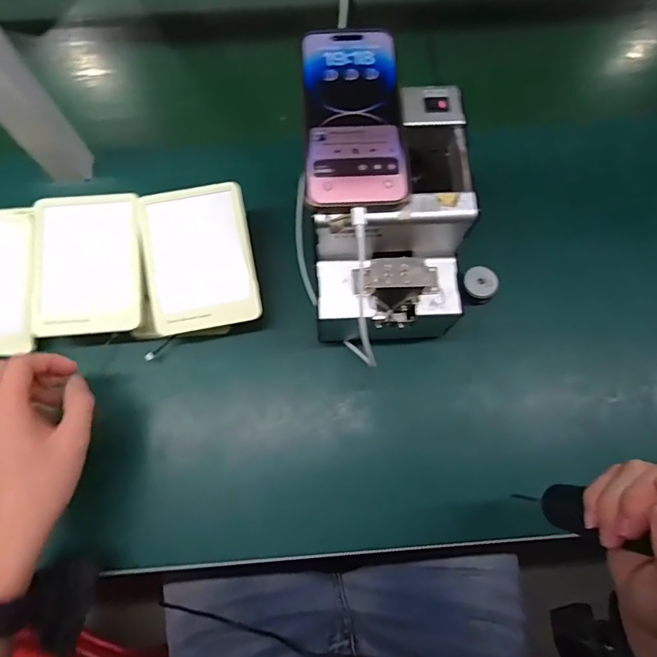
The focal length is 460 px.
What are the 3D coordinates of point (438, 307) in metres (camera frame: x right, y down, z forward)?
(0.094, -0.018, 0.394)

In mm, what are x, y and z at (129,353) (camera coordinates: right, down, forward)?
(-196, 25, 456)

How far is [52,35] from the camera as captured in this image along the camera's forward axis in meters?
0.59

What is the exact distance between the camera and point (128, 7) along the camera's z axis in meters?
0.60

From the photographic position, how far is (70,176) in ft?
1.65

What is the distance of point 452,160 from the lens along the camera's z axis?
38.4cm

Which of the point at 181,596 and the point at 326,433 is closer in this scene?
the point at 326,433

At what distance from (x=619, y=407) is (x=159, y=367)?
1.484 feet

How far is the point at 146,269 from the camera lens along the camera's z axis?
44.1 centimetres

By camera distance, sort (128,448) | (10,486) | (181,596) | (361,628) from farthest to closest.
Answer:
(181,596)
(361,628)
(128,448)
(10,486)

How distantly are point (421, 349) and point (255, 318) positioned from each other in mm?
166

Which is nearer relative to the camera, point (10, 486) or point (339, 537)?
point (10, 486)

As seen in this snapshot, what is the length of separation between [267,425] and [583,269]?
42.2 cm

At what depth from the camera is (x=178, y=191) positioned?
446 mm

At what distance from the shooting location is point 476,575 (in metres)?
0.54

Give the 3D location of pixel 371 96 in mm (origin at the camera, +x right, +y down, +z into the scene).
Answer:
(34, -184, 366)

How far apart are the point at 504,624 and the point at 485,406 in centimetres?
27.2

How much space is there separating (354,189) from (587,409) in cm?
31.9

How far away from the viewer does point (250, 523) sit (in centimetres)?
42.2

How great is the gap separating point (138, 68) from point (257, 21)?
0.549 ft

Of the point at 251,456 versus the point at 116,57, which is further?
the point at 116,57

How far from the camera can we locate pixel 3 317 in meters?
0.45

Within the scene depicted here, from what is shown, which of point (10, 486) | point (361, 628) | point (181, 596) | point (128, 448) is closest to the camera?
point (10, 486)
